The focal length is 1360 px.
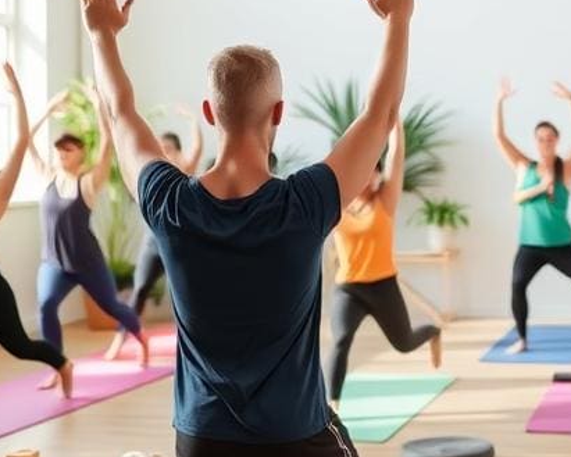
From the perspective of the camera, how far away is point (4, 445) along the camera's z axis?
5.47 meters

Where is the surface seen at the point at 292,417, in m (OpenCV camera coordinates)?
(0.01, 0.37, 2.65)

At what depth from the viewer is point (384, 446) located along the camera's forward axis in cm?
526

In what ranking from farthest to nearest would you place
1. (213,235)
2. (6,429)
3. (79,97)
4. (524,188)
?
(79,97) > (524,188) > (6,429) > (213,235)

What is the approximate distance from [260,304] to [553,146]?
4.75 m

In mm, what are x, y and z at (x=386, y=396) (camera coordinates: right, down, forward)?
(473, 783, 6301)

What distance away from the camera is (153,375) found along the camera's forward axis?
22.7 feet

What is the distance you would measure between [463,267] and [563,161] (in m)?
2.01

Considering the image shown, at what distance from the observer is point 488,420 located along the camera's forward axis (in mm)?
5730

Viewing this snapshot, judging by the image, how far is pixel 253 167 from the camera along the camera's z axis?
2594mm

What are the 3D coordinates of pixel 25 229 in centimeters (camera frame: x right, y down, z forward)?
(-159, 1, 850)

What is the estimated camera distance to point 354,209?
17.5 ft

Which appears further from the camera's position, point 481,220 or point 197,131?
point 481,220

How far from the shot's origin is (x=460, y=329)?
8.38m

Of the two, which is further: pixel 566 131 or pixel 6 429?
pixel 566 131

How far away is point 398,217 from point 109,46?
20.8 ft

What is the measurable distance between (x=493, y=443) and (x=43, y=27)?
469 centimetres

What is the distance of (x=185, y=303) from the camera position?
8.60ft

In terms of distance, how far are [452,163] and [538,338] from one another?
4.77 feet

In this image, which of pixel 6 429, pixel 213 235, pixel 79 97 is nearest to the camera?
pixel 213 235

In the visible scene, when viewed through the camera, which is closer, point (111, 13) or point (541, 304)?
point (111, 13)

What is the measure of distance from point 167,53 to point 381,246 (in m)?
4.42

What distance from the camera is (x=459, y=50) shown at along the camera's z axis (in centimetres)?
880
